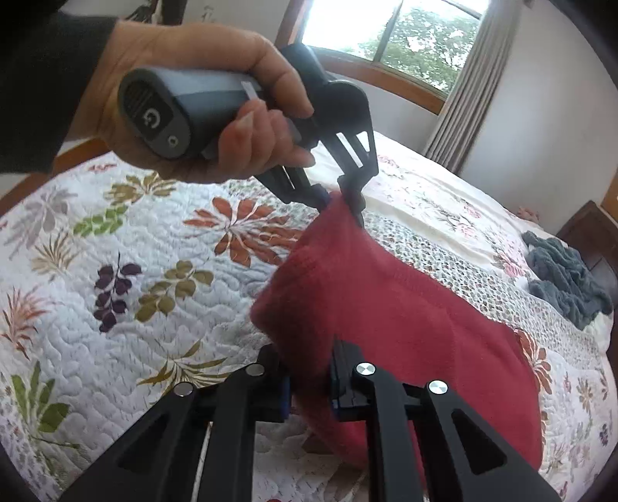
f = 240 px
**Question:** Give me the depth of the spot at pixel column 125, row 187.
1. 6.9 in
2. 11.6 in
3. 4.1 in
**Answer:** 2. 11.6 in

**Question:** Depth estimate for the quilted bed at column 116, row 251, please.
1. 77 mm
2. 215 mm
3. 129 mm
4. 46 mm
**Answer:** 2. 215 mm

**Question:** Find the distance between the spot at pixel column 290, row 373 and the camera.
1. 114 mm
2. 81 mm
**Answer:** 2. 81 mm

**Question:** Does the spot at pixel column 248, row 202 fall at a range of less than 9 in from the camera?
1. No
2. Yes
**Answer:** 1. No

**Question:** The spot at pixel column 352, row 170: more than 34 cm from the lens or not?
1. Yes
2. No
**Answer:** 2. No

